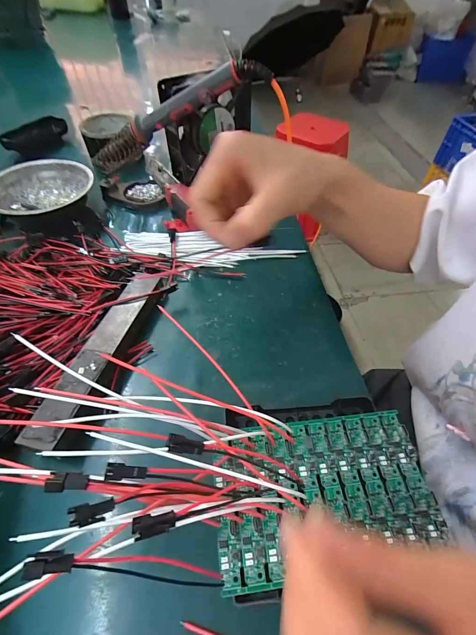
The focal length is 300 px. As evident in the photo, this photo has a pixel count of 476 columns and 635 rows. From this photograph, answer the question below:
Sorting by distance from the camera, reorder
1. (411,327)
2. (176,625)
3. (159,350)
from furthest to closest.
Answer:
(411,327) > (159,350) > (176,625)

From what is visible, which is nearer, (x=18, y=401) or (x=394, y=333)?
(x=18, y=401)

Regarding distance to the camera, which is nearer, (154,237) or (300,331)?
(300,331)

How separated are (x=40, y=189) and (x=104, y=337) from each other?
310 millimetres

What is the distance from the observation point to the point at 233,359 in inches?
10.87

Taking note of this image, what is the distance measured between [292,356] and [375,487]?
0.126 m

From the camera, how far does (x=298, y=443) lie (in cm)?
20.5

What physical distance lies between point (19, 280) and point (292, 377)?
27.1cm

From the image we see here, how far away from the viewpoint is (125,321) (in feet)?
0.910

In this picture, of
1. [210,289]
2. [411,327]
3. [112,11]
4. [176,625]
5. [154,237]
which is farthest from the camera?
[112,11]

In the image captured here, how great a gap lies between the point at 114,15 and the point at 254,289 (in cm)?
167.3

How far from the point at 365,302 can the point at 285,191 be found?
1.208m

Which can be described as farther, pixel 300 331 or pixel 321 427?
pixel 300 331

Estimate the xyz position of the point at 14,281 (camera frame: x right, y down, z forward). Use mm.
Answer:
(-209, -32, 289)

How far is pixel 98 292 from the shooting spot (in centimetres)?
29.9

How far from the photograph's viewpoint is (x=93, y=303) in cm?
29.3

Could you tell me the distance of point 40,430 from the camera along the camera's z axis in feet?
0.674

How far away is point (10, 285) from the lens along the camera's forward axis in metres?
0.284

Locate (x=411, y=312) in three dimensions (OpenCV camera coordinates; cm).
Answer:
(70.8, -1.5, 119.8)

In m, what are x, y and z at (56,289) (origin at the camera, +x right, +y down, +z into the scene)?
(-0.172, -0.025, 0.291)

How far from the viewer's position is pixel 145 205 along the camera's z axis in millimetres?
431

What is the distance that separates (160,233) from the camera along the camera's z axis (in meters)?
0.390

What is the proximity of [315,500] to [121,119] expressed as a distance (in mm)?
624
